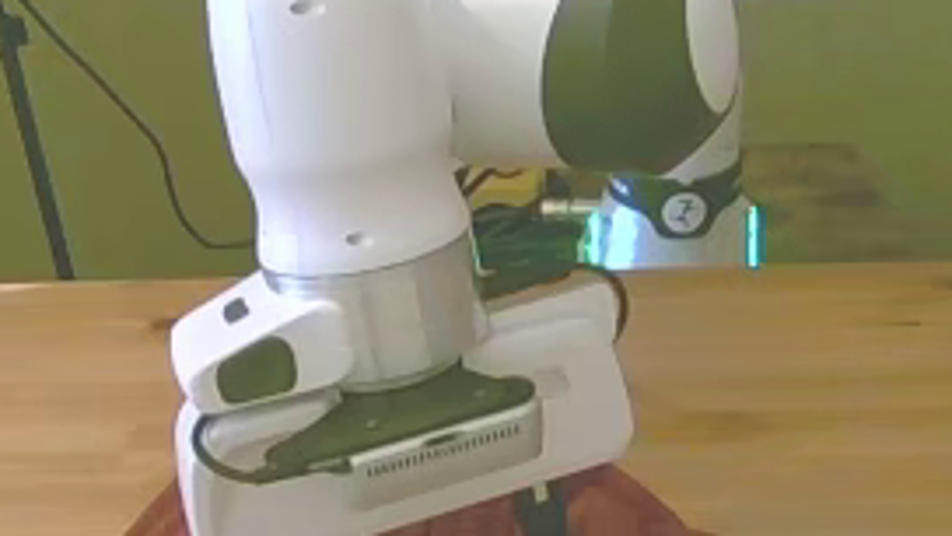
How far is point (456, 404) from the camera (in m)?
0.583
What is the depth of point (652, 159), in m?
0.544
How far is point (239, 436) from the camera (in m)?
0.551
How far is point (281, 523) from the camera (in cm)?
57.4
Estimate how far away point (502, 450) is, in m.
0.594
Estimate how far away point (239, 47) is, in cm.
49.7
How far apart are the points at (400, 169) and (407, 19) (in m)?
0.055
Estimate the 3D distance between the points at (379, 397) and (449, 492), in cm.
6.3
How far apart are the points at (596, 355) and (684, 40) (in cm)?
14.2
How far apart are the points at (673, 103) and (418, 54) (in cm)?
10.0
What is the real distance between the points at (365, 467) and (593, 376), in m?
0.107
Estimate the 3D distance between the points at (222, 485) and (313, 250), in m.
0.108
